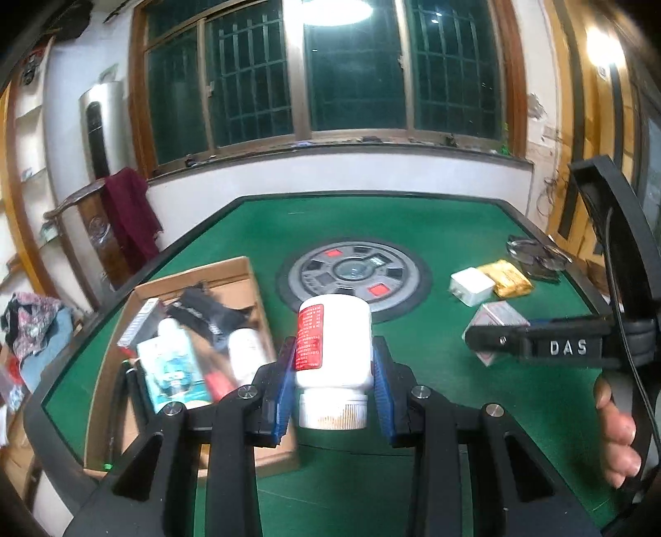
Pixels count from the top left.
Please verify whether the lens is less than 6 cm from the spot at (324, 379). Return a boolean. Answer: False
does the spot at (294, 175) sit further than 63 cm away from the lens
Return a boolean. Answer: True
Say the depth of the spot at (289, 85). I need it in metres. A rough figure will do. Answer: Around 1.12 m
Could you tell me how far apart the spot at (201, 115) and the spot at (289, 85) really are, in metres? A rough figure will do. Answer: Around 0.63 m
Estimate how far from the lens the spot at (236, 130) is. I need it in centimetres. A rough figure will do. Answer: Around 138 cm
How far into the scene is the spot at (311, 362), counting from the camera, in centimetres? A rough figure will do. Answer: Around 9 cm
